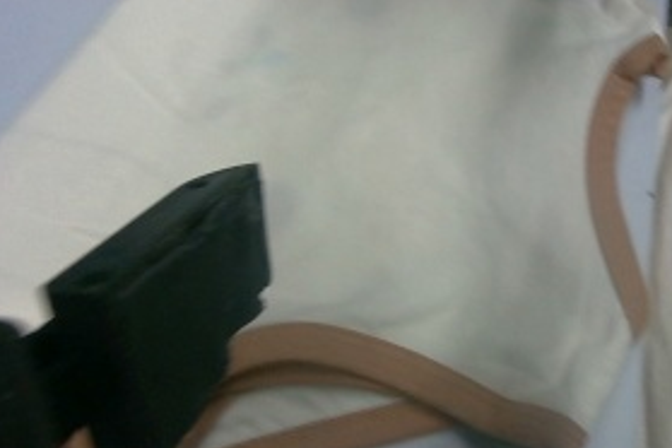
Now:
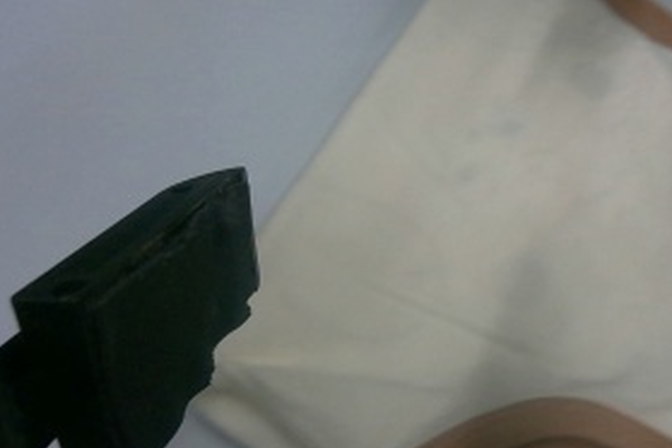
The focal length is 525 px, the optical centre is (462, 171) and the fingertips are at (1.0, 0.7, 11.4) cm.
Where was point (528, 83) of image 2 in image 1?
[296, 8]
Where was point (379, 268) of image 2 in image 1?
[99, 215]
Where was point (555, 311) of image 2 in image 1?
[298, 238]
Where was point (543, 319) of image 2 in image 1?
[284, 247]
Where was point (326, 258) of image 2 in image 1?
[35, 210]
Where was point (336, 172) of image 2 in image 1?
[55, 118]
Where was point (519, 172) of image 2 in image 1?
[275, 101]
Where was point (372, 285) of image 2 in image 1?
[88, 233]
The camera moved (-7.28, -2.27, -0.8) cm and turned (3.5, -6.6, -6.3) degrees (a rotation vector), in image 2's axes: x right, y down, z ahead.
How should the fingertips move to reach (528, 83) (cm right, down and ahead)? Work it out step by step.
Same point in image 1: (296, 8)
Lens distortion: small
With the camera's turn undone = (296, 8) rotated by (-3.5, 6.6, 6.3) degrees = (379, 33)
Disparity in x = 379 - 528 = -149 px
Pixels from centre = 379 - 462 = -83 px
Depth = (focal length * move right - pixels from centre * move ahead) / disparity = (525 * (-7.28) - (-83) * (-0.8)) / (-149) = (-3822 - 66.4) / (-149) = -3888.4 / (-149) = 26.1 cm
Right of the camera = (x - centre x) * depth / focal length = (528 - 462) * 26.1 / 525 = 3.3 cm
Down from the camera = (y - centre y) * depth / focal length = (83 - 171) * 26.1 / 525 = -4.4 cm
Offset = (right, down, depth) - fingertips = (3.3, -4.4, 26.1) - (1.0, 0.7, 11.4) = (2.3, -5.1, 14.7) cm
If I closed now, would that point be between the fingertips? no
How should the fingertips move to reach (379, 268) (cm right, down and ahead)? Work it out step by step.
Same point in image 1: (99, 215)
Lens distortion: small
With the camera's turn undone = (99, 215) rotated by (-3.5, 6.6, 6.3) degrees = (177, 209)
Disparity in x = 177 - 379 = -202 px
Pixels from centre = 177 - 462 = -285 px
Depth = (focal length * move right - pixels from centre * move ahead) / disparity = (525 * (-7.28) - (-285) * (-0.8)) / (-202) = (-3822 - 228) / (-202) = -4050 / (-202) = 20.0 cm
Right of the camera = (x - centre x) * depth / focal length = (379 - 462) * 20.0 / 525 = -3.2 cm
Down from the camera = (y - centre y) * depth / focal length = (268 - 171) * 20.0 / 525 = 3.7 cm
Offset = (right, down, depth) - fingertips = (-3.2, 3.7, 20.0) - (1.0, 0.7, 11.4) = (-4.2, 3.0, 8.6) cm
If I closed now, would that point be between the fingertips? no
